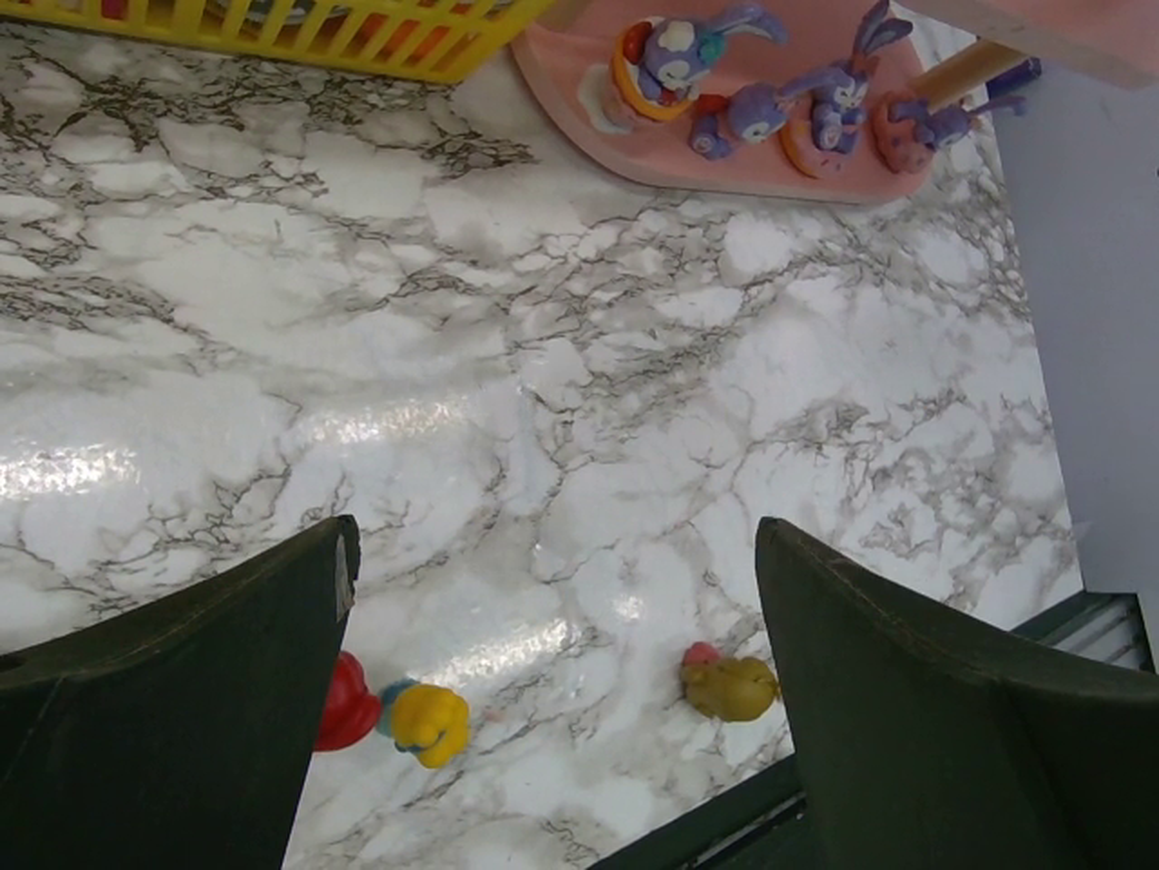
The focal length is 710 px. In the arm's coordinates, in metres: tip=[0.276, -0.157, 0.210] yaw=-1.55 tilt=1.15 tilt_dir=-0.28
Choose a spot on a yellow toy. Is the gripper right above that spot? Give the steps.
Yellow toy: at (424, 716)
Spot straight below the gripper: (327, 557)
Offset right in the picture ≈ 0.029 m
Offset up in the picture ≈ -0.063 m
Picture right, in the arm's axes = (cos(yaw), sin(yaw)) = (cos(-1.55), sin(-1.55)) = (0.021, -1.000)
Picture up, in the arm's axes = (-sin(yaw), cos(yaw)) = (1.000, 0.021)
Move = offset right · picture right + offset up · picture up = 0.029 · (0.021, -1.000) + (-0.063) · (1.000, 0.021) = (-0.062, -0.030) m
New position = tip + move = (0.276, -0.157) + (-0.062, -0.030) = (0.214, -0.187) m
Distance to move = √((-0.062)² + (-0.030)²) = 0.069 m
Lined up (within 0.02 m)? 0.069 ≥ 0.02, so no
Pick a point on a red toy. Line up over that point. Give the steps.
Red toy: at (352, 711)
Spot straight below the gripper: (327, 557)
Offset right in the picture ≈ 0.001 m
Offset up in the picture ≈ -0.058 m
Picture right, in the arm's axes = (cos(yaw), sin(yaw)) = (cos(-1.55), sin(-1.55)) = (0.021, -1.000)
Picture up, in the arm's axes = (-sin(yaw), cos(yaw)) = (1.000, 0.021)
Move = offset right · picture right + offset up · picture up = 0.001 · (0.021, -1.000) + (-0.058) · (1.000, 0.021) = (-0.058, -0.002) m
New position = tip + move = (0.276, -0.157) + (-0.058, -0.002) = (0.218, -0.159) m
Distance to move = √((-0.058)² + (-0.002)²) = 0.058 m
Lined up already (within 0.02 m)? 0.058 ≥ 0.02, so no
